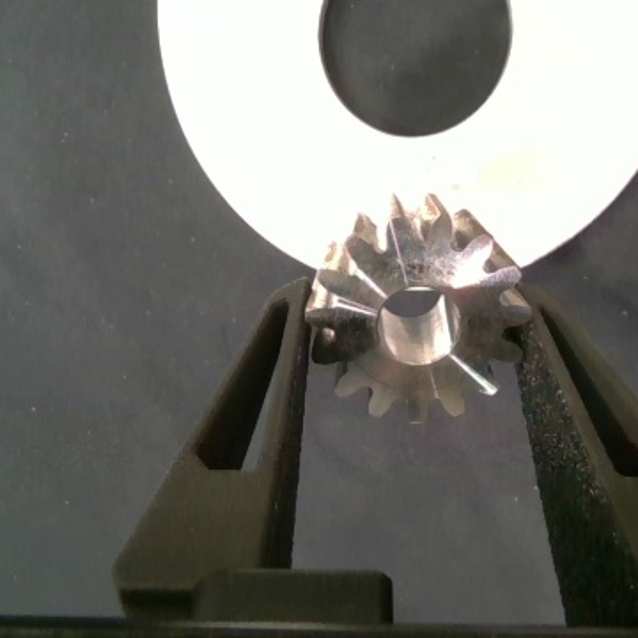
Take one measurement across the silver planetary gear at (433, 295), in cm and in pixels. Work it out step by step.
Real span: about 4.2 cm
Edge pixels: (337, 392), (491, 238)
Apparent span = sqrt((491 - 337)^2 + (392 - 238)^2) = 218 px
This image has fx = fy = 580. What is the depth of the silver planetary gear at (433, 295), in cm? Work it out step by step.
Depth = focal length * real span / apparent span = 580 * 4.2 / 218 = 11.2 cm
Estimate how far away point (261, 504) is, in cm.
7.1
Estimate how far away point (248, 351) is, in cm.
9.6
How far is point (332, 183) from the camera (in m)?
0.164
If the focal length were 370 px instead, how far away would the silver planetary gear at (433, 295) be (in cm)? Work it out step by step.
Depth = focal length * real span / apparent span = 370 * 4.2 / 218 = 7.1 cm
